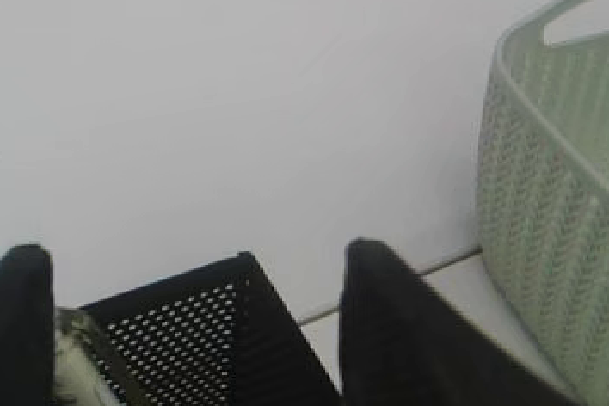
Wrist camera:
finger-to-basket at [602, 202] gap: 0.164 m
